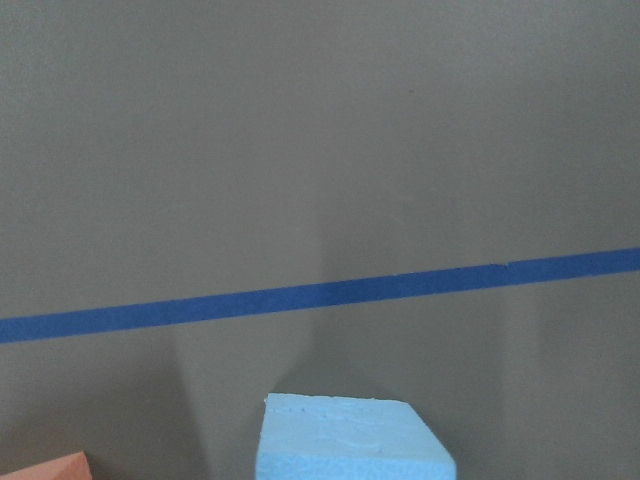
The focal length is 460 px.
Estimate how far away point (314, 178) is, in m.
0.191
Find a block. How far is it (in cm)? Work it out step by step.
Location: (314, 437)
Edge pixels: (260, 436), (434, 436)
Span in the image = 434 - 260 = 174 px
Real span ≈ 5.7 cm
Depth = focal length · real span / span in the image = 460 · 5.7 / 174 = 15.1 cm
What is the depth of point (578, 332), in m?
0.196
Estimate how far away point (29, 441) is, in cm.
18.6
